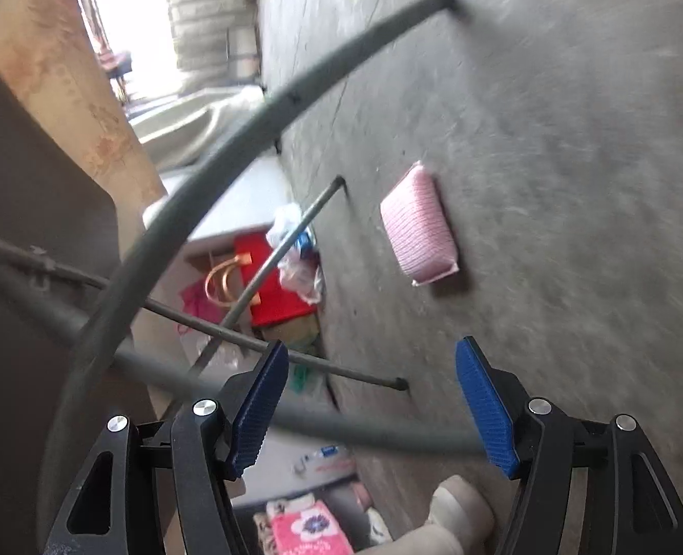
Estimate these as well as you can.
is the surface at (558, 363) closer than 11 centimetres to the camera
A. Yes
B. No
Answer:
B. No
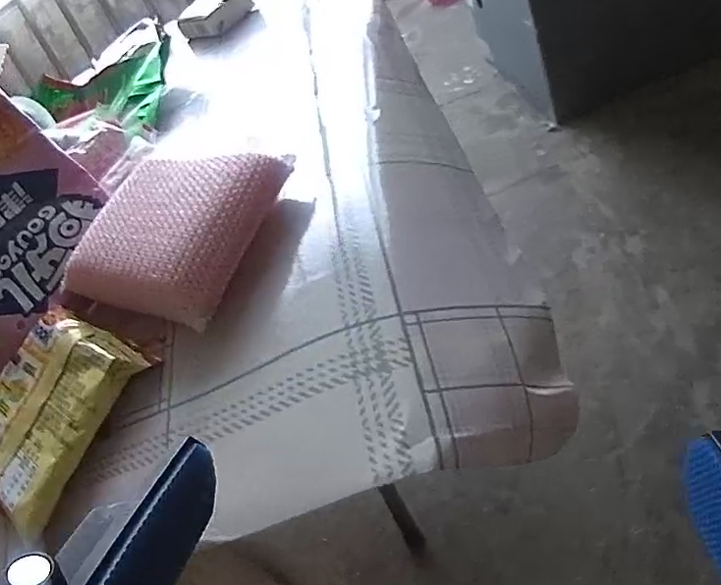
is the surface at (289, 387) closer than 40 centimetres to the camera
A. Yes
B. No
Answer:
A. Yes
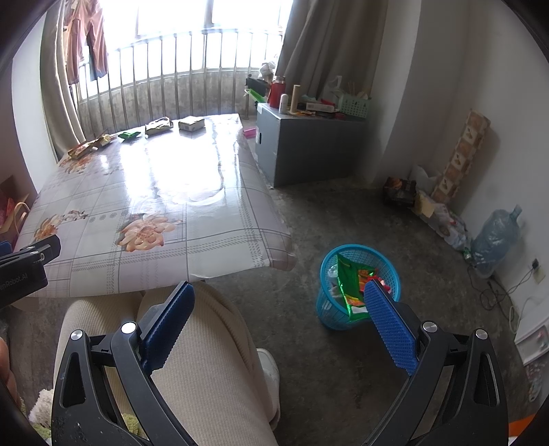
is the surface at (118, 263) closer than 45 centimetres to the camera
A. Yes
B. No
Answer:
A. Yes
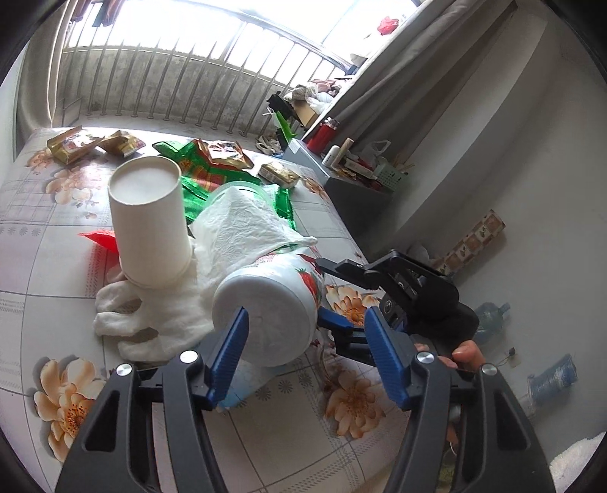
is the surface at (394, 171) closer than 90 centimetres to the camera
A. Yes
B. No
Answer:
B. No
